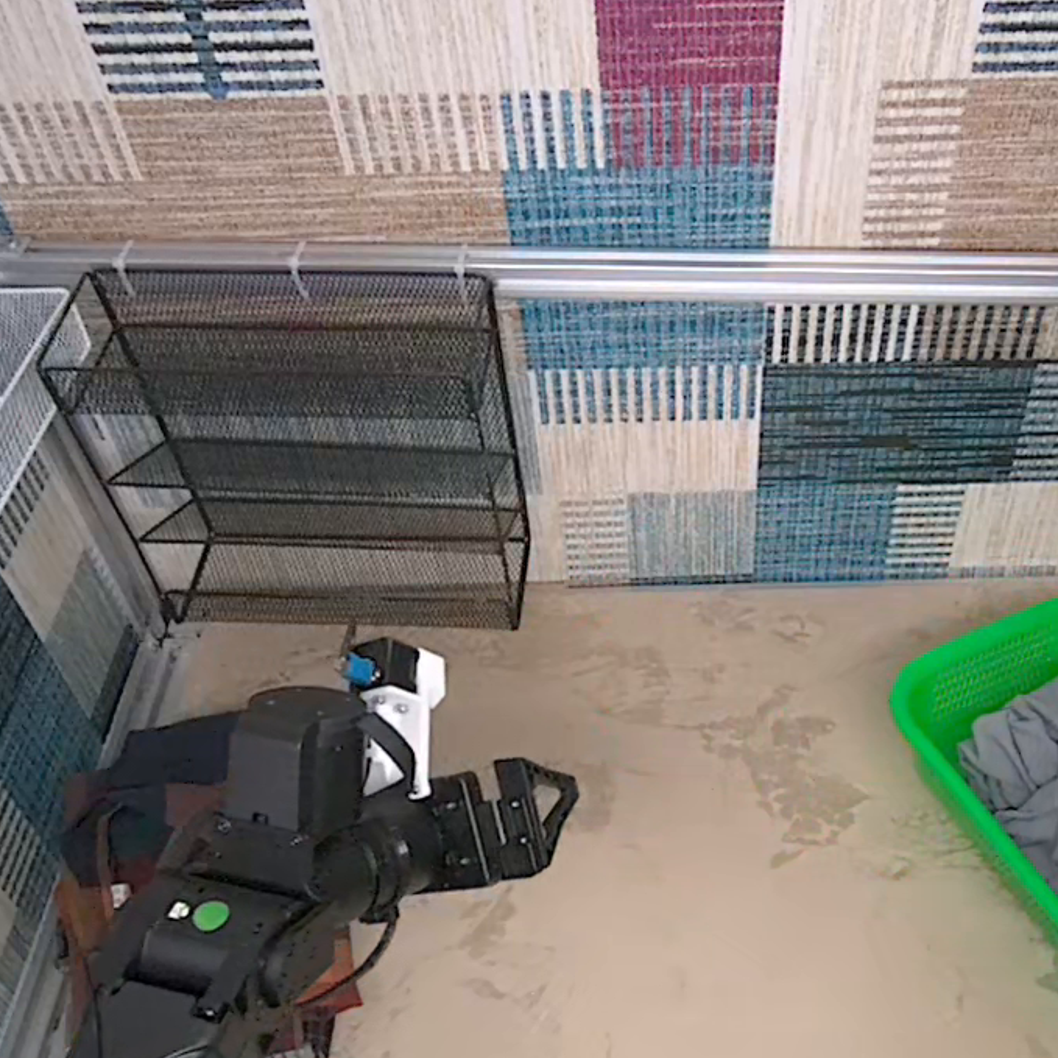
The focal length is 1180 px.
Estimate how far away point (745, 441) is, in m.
1.14
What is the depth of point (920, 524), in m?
1.23
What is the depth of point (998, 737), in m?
1.01
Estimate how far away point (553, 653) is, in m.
1.19
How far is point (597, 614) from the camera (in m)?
1.23
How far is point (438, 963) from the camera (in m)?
0.97
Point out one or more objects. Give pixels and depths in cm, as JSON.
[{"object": "black wire shelf rack", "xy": [382, 483], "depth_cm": 116.8}]
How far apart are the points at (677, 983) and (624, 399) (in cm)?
53.3
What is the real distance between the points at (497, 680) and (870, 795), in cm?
38.6
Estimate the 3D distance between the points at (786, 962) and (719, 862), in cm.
11.2
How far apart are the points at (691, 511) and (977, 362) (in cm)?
31.0
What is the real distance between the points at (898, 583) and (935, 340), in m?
0.29
